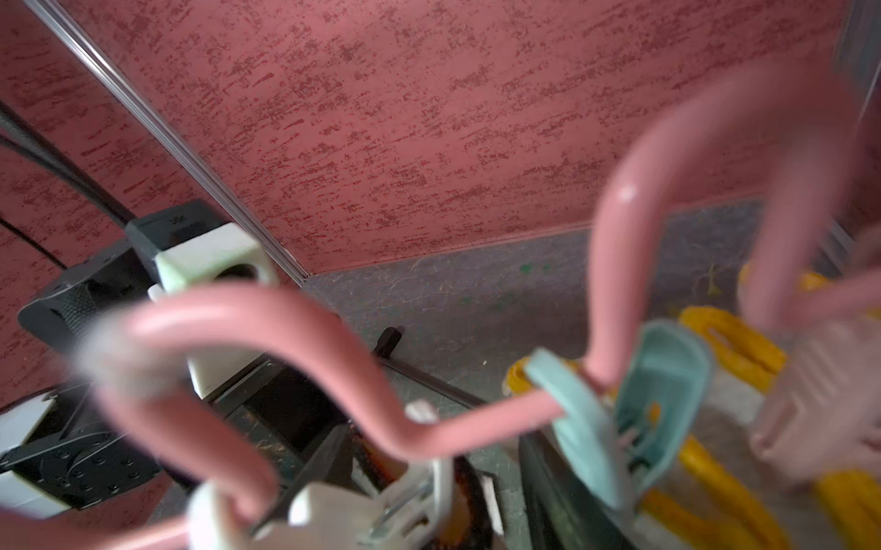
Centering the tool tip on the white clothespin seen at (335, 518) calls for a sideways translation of 23 mm left.
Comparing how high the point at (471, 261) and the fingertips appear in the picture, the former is higher.
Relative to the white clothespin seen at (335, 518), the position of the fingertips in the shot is higher.
